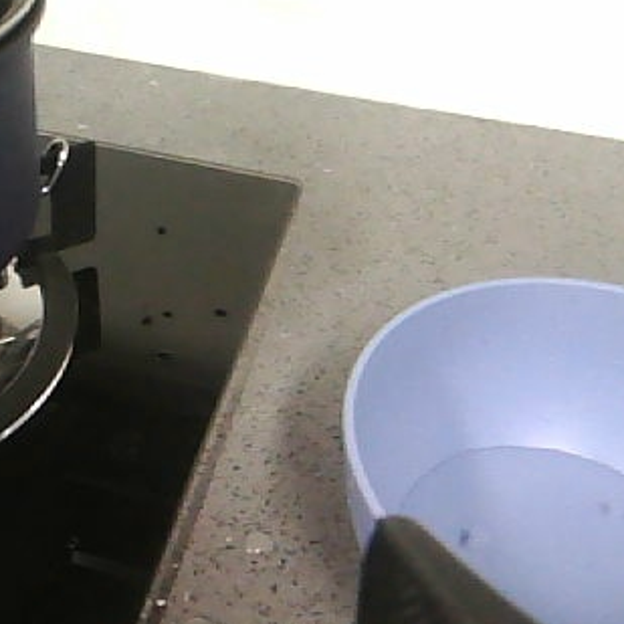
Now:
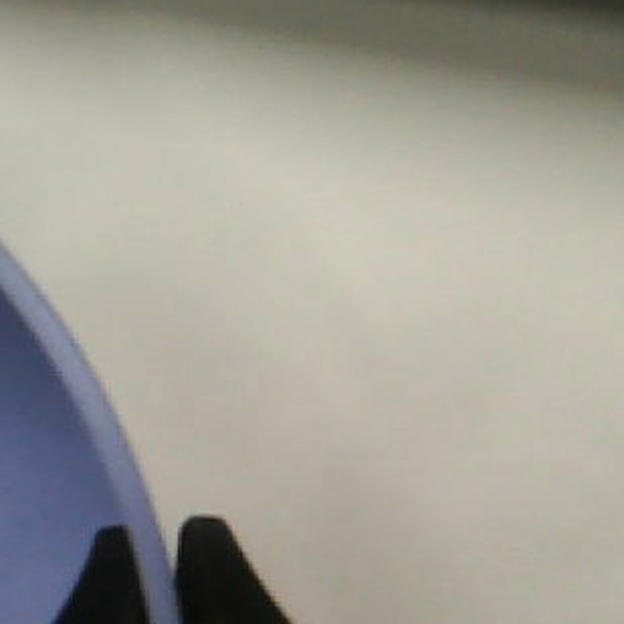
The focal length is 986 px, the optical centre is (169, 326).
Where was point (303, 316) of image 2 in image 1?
out of view
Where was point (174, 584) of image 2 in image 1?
on the gripper
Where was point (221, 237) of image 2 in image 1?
out of view
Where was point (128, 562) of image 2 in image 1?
on the gripper
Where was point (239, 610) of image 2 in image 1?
on the gripper
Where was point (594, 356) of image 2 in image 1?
out of view
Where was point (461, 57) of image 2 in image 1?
out of view
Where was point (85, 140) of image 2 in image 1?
out of view
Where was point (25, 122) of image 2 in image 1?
out of view
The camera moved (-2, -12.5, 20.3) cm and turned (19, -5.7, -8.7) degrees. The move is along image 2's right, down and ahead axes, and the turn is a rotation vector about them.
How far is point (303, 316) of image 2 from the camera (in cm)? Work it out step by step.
Match in image 1: out of view, so can't triangulate
Estimated depth ≈ 34.6 cm
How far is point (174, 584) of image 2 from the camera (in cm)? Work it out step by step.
Match in image 1: it moves with the camera, so can't triangulate
Estimated depth ≈ 10.3 cm
